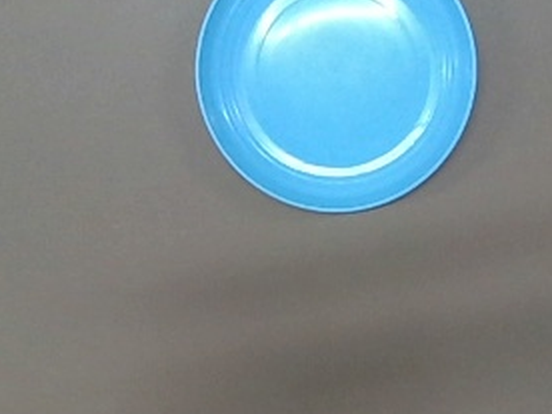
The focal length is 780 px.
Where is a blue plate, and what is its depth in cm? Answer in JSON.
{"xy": [339, 57], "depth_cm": 56.1}
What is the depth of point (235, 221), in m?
0.59
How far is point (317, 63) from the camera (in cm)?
56.3
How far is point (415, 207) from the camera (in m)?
0.58
